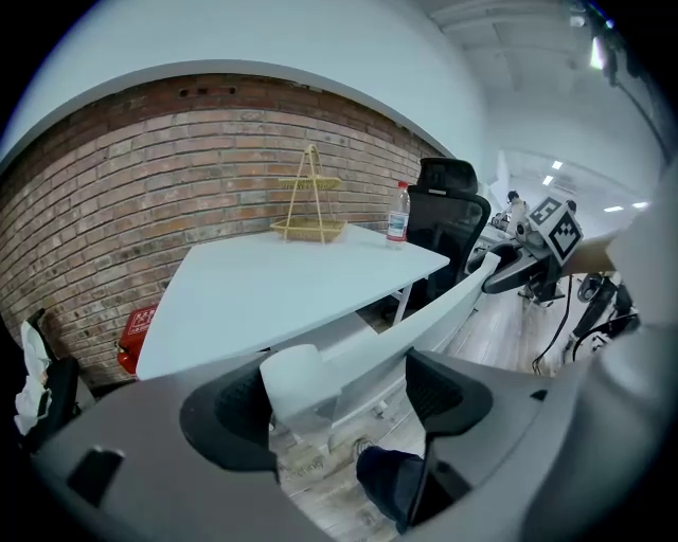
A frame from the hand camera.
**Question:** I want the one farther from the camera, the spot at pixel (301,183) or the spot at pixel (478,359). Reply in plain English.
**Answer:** Of the pair the spot at pixel (301,183) and the spot at pixel (478,359), the one farther out is the spot at pixel (478,359).

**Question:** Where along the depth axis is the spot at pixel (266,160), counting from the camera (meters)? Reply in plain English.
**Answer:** The spot at pixel (266,160) appears at a camera distance of 0.551 m.

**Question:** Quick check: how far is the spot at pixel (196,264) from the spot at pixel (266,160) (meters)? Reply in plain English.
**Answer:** From the spot at pixel (196,264) to the spot at pixel (266,160) it is 0.491 m.

